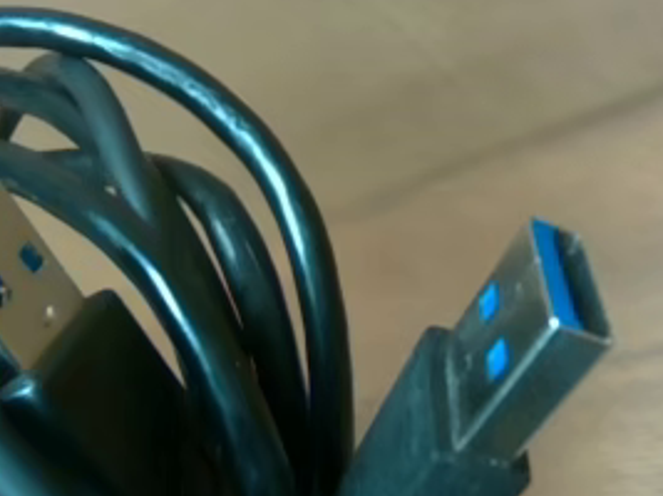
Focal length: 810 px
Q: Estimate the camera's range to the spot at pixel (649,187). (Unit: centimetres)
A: 49.4
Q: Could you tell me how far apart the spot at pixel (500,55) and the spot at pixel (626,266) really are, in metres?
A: 0.148
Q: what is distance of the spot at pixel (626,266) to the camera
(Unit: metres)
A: 0.484
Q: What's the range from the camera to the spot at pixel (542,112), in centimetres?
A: 54.3
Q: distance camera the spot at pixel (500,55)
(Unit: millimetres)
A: 499
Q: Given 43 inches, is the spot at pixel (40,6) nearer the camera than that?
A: yes
